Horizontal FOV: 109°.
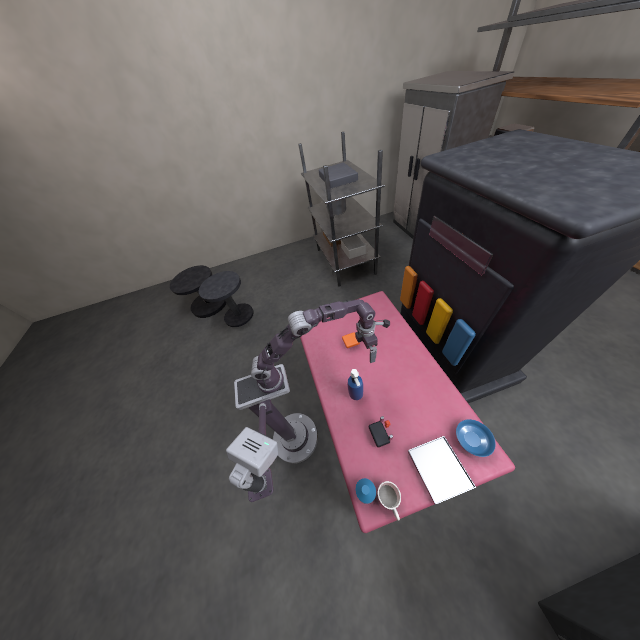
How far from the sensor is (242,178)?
295.3cm

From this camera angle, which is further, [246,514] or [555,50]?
[555,50]

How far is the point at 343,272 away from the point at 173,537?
2944 millimetres

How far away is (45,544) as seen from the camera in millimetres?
1663

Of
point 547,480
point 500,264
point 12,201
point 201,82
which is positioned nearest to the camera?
point 500,264

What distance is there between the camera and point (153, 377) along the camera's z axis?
246.8cm

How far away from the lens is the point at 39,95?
2.06 m

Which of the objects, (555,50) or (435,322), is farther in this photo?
(555,50)

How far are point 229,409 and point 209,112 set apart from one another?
121.19 inches

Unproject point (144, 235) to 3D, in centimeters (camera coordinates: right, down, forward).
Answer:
(-236.4, -113.8, 308.4)

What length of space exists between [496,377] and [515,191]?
53.08 inches

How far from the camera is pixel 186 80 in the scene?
224.4 centimetres

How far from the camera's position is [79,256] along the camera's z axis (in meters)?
3.03

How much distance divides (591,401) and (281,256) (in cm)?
360.0

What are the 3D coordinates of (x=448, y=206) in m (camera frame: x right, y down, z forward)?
(0.663, -0.585, 1.180)

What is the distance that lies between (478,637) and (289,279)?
3.20 metres

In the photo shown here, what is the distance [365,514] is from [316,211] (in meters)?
2.94

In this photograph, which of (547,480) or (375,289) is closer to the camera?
(547,480)

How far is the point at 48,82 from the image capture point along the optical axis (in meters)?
2.02

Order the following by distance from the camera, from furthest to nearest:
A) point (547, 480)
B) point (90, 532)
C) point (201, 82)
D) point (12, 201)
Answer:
point (12, 201) > point (201, 82) > point (90, 532) > point (547, 480)

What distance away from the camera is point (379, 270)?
3.01 m

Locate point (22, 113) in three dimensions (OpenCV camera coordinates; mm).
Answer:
(-2727, -1893, 2098)

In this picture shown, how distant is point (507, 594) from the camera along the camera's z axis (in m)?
1.21
